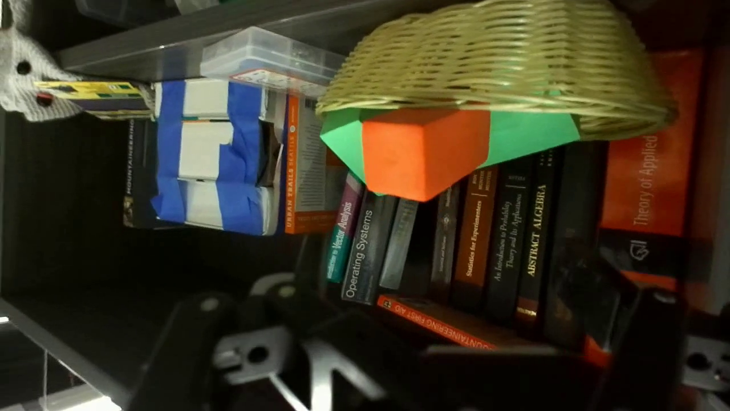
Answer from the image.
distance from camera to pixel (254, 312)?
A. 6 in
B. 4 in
B
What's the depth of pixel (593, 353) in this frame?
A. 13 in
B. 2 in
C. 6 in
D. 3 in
A
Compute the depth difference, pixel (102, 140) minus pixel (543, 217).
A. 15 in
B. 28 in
A
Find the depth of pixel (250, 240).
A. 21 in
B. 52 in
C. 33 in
C
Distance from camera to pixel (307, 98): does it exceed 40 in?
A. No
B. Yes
A
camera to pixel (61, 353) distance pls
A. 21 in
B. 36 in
A
